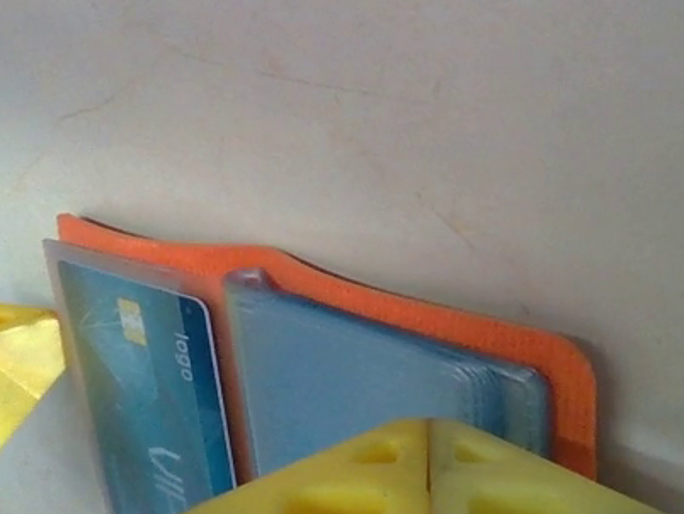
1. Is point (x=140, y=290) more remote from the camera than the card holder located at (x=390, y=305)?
yes
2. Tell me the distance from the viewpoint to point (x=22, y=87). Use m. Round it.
0.18 m
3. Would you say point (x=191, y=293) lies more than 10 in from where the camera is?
no
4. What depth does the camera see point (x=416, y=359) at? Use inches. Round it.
4 in
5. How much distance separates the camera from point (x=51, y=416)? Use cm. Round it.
24 cm
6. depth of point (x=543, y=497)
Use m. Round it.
0.07 m
